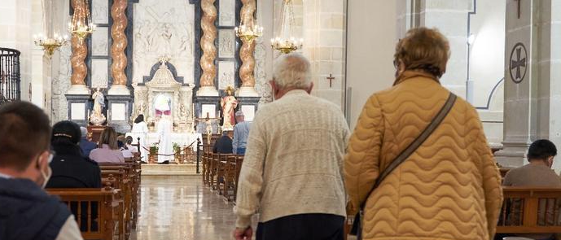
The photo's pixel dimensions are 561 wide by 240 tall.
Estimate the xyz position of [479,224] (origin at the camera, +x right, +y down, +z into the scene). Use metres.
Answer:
(0.67, 0.35, 2.83)

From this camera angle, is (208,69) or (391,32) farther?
(208,69)

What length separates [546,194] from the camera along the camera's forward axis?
532 cm

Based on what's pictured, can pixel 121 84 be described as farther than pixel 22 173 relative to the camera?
Yes

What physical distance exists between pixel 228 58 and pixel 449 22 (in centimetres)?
1401

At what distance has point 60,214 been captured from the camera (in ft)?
6.43

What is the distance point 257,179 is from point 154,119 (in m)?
20.5

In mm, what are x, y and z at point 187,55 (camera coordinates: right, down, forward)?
(-2753, -1907, 24527)

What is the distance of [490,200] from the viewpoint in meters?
2.96

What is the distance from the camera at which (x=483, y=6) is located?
13248 mm

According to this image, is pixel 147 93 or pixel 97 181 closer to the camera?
pixel 97 181

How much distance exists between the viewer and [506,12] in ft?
29.5

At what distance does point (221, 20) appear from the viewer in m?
24.7

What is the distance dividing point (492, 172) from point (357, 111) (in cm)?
1322

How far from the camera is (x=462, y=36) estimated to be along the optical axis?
11.2 metres

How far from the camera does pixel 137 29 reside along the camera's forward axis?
79.7 ft

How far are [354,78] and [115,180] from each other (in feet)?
33.4

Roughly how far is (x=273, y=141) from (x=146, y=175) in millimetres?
15923

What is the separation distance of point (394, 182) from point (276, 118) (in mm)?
807

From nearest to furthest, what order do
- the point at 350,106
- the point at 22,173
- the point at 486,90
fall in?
the point at 22,173 → the point at 486,90 → the point at 350,106

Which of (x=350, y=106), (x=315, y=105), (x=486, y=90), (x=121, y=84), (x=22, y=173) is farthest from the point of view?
(x=121, y=84)

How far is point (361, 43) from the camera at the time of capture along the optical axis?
16.0 meters

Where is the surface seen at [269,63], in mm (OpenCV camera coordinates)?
(-325, -1687, 24756)
